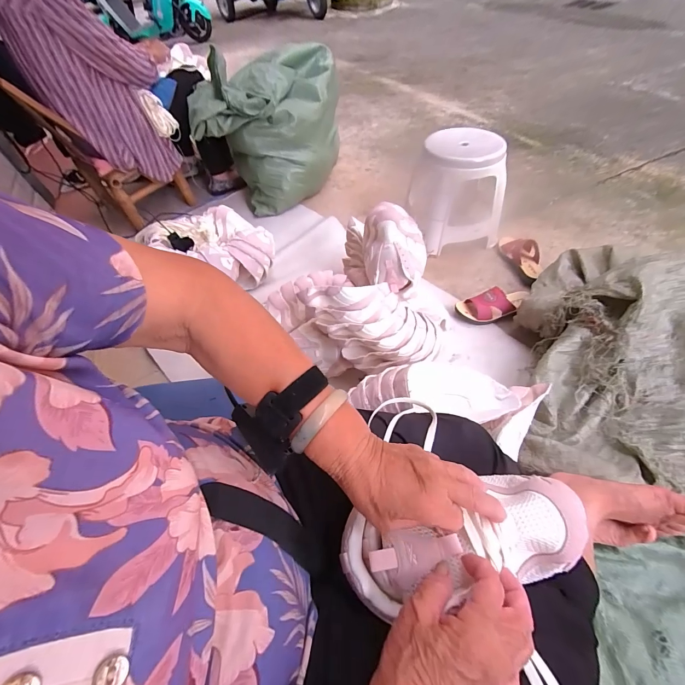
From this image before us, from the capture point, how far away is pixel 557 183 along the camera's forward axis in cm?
142.7

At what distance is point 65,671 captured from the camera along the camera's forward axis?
0.127m

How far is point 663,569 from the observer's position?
57.6 cm

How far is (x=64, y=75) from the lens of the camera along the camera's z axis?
99.6 cm

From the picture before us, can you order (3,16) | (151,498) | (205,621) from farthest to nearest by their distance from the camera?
(3,16), (205,621), (151,498)

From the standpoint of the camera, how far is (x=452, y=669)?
207 mm

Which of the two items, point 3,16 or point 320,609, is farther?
point 3,16

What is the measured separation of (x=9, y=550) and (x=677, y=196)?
192.2 centimetres

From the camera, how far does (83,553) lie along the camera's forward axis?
0.479 ft

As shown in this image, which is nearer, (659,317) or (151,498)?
(151,498)

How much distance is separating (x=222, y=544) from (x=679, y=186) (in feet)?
6.401

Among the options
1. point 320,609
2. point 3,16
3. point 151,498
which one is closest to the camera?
point 151,498

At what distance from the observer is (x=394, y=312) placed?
28.01 inches

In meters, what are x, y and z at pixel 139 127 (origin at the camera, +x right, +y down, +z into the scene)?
(-0.730, -0.773, 1.168)

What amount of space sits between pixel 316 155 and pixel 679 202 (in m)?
1.404

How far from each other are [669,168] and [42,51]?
2314 millimetres

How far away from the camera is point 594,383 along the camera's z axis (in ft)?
2.328

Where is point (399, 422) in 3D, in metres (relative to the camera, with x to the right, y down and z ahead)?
(0.071, 0.101, 0.408)

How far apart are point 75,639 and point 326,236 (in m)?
1.207

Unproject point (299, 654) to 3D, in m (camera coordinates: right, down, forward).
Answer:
(-0.034, 0.245, 0.255)

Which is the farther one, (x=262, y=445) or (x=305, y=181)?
(x=305, y=181)

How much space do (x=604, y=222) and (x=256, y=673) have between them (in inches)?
61.31

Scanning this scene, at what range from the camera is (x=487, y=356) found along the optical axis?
89.6 centimetres
